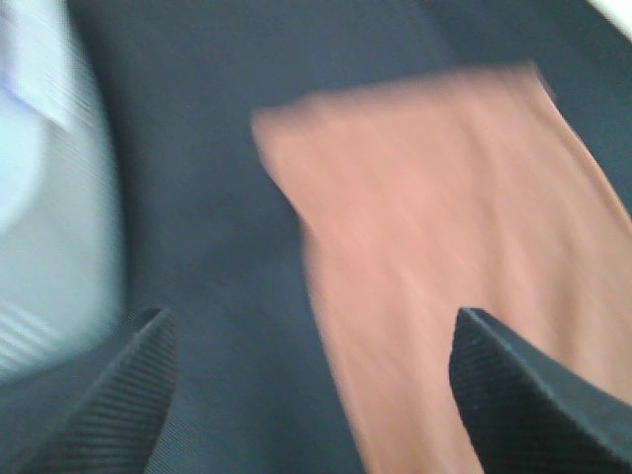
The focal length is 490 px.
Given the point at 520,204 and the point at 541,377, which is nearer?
the point at 541,377

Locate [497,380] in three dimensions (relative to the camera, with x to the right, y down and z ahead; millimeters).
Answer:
(36, 33, 97)

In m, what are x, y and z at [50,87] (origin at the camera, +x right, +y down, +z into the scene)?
(-0.235, -0.114, 0.438)

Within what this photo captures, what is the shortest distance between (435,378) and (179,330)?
214 mm

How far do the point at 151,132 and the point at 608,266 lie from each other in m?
0.464

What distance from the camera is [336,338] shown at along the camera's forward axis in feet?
1.339

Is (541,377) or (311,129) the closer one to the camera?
(541,377)

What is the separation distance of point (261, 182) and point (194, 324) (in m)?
0.153

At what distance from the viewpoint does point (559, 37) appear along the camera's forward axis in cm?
61.6

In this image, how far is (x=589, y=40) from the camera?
0.616 metres

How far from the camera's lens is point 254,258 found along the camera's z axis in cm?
44.3

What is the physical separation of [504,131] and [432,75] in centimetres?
10.7

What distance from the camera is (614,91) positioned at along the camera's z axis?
57.3 centimetres

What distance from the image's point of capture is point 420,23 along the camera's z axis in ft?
2.020

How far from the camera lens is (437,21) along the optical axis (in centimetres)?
62.0

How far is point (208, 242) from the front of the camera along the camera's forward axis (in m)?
0.449

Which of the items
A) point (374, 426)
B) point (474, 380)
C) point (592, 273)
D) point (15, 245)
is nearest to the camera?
point (474, 380)

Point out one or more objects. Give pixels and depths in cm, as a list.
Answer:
- towel (464, 227): 46.8 cm
